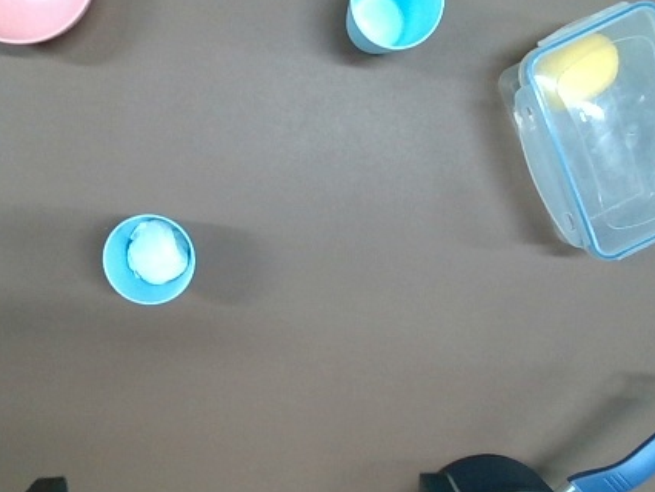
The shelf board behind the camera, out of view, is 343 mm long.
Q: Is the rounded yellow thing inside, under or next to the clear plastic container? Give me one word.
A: Inside
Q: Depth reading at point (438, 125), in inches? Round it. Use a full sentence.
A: Point (438, 125) has a depth from the camera of 23 in.
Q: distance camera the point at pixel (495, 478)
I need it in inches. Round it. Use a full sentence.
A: Relative to the camera, the point at pixel (495, 478) sits at a depth of 23 in.
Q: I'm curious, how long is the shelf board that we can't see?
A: 343 mm
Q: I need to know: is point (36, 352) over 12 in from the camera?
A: yes
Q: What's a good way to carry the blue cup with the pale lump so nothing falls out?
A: Keep it upright.
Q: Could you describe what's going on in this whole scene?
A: A few household items are spread out on a plain grey-brown surface, including two blue cups, a clear lidded container, a rounded yellow object and part of a pink dish. Something black with a blue handle pokes in at the lower right, and much of the middle is empty.
